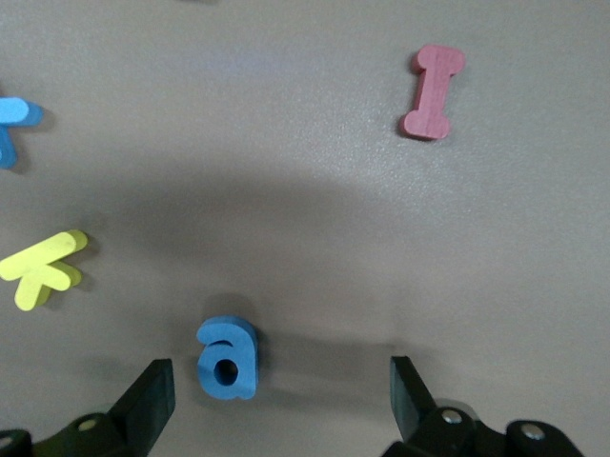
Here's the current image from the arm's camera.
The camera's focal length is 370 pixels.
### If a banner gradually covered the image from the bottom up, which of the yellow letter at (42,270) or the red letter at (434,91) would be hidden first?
the yellow letter

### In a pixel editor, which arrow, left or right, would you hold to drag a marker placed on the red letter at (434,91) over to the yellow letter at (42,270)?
left

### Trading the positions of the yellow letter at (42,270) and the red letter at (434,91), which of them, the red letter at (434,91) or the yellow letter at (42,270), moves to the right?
the yellow letter

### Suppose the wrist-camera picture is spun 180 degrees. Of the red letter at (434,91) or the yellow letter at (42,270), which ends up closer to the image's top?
the yellow letter

